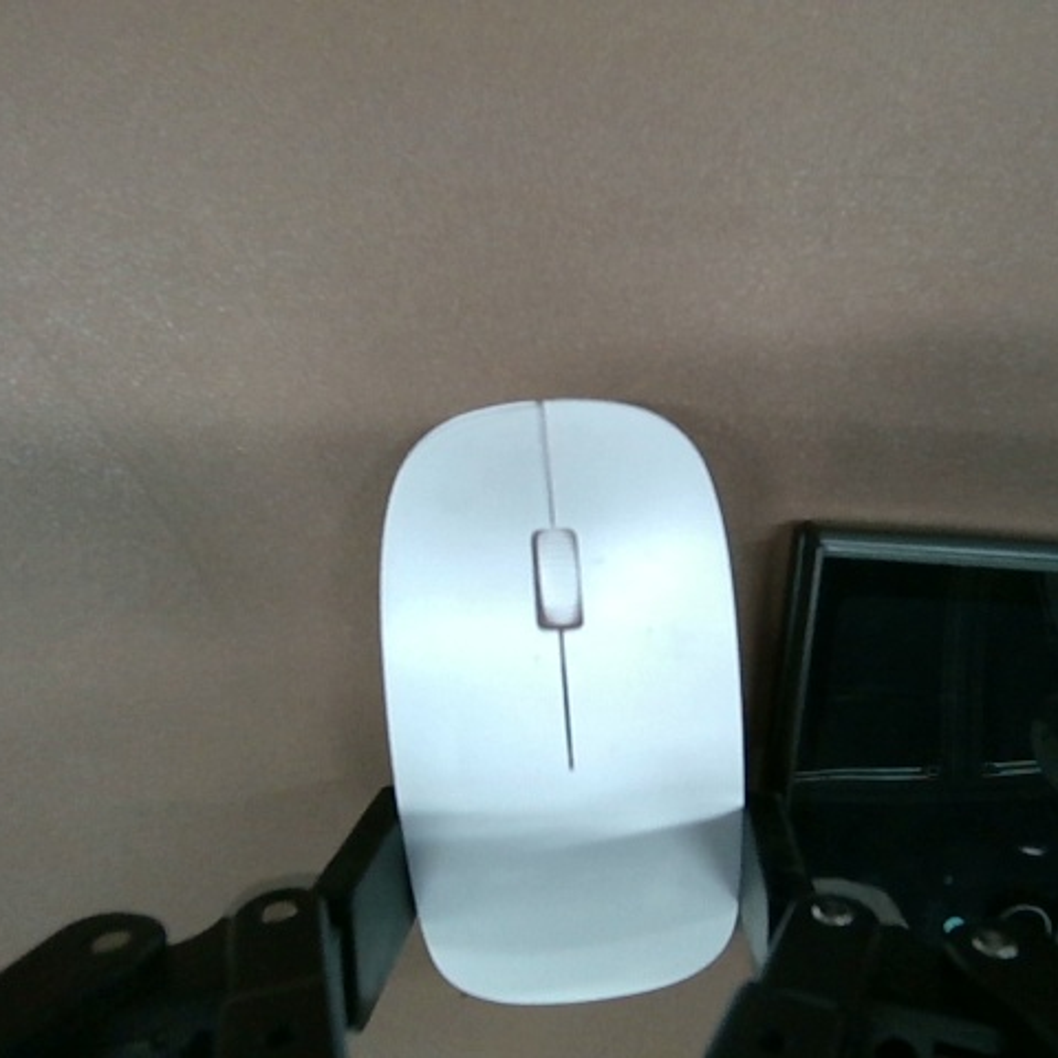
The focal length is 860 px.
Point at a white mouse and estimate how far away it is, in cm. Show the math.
Pixel: (565, 717)
Edge pixels: (546, 403), (580, 999)
Span in pixels = sqrt((580 - 546)^2 + (999 - 403)^2) = 597 px
Physical span: about 10.4 cm
Depth = focal length * physical span / span in pixels = 860 * 10.4 / 597 = 15.0 cm
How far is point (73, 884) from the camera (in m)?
0.157
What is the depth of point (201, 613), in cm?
14.9
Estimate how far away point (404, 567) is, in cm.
13.5
